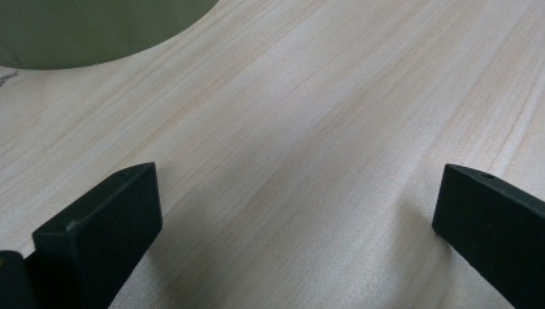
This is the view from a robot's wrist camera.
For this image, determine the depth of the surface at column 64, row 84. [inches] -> around 4.9 inches
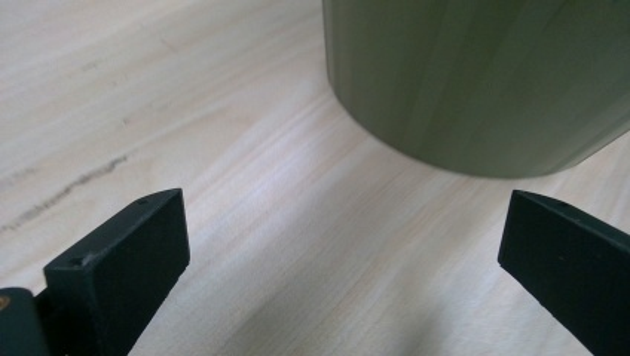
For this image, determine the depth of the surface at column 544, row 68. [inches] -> around 3.8 inches
